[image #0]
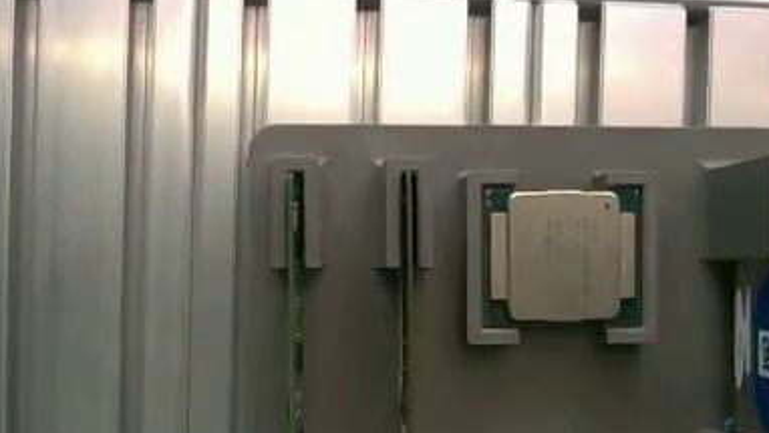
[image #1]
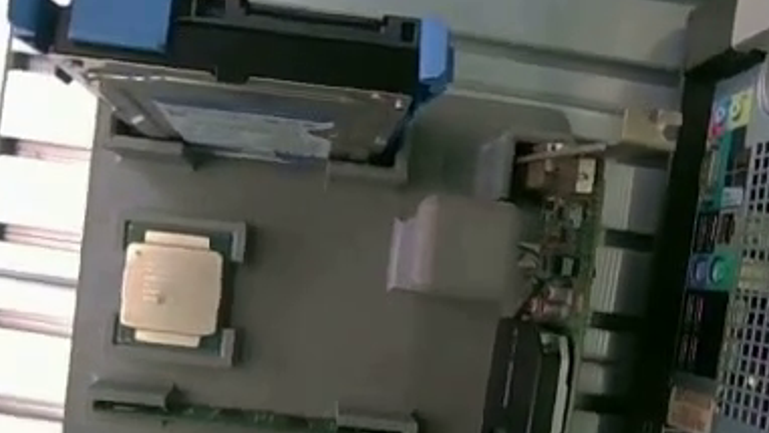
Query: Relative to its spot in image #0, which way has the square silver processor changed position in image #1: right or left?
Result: Left.
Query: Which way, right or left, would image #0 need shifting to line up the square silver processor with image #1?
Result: Left.
